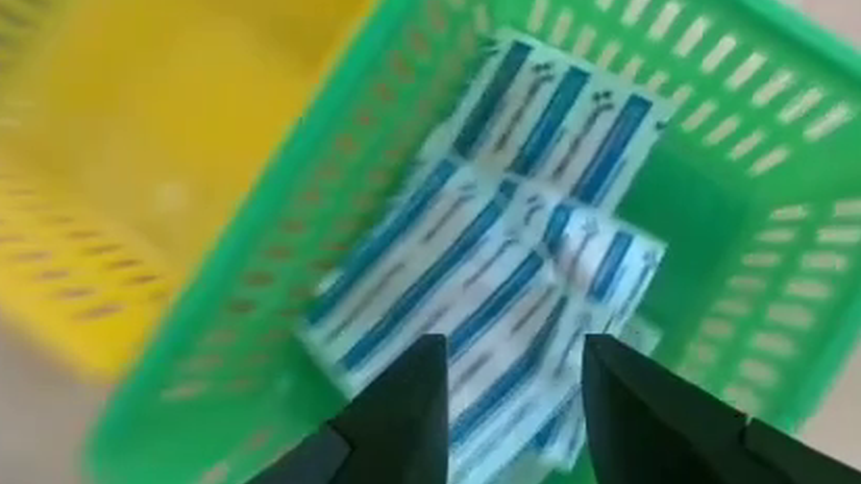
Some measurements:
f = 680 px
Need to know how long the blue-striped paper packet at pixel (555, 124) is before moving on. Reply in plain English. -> Estimated 0.051m.
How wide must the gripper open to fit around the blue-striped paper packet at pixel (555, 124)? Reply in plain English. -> 0.034m
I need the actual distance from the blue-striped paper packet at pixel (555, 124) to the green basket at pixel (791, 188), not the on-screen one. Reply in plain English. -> I'd say 0.062m.
